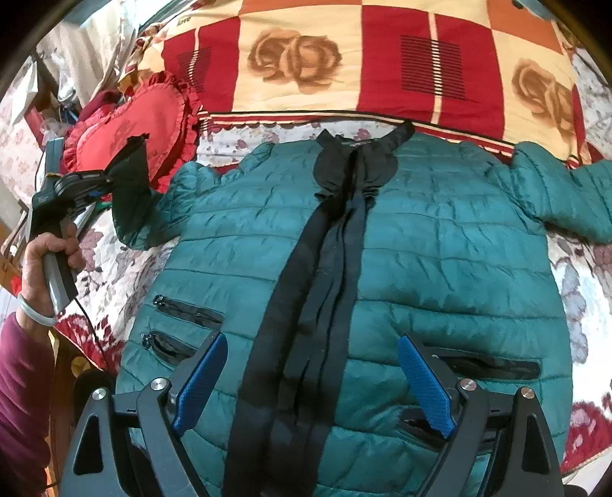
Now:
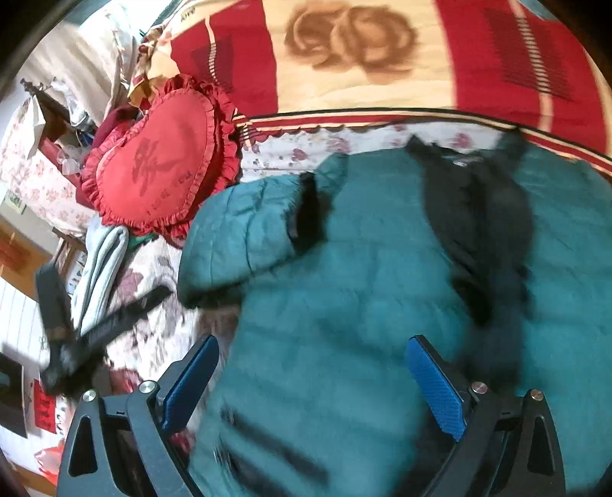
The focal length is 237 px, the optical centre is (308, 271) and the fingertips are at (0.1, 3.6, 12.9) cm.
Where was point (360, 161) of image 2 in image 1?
[282, 147]
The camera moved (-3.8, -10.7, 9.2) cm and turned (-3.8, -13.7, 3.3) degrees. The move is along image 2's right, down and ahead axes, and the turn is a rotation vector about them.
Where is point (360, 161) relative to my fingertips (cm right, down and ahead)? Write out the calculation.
Same point in image 1: (282, 147)
Lens distortion: too large to triangulate
Estimated depth ≈ 28.6 cm
Right of the camera ≈ 7.0 cm
Down from the camera ≈ -14.6 cm
Offset = (right, down, depth) − fingertips = (7.0, -14.6, 28.6) − (0.1, 3.6, 12.9) = (6.9, -18.2, 15.7) cm
Between the fingers? no
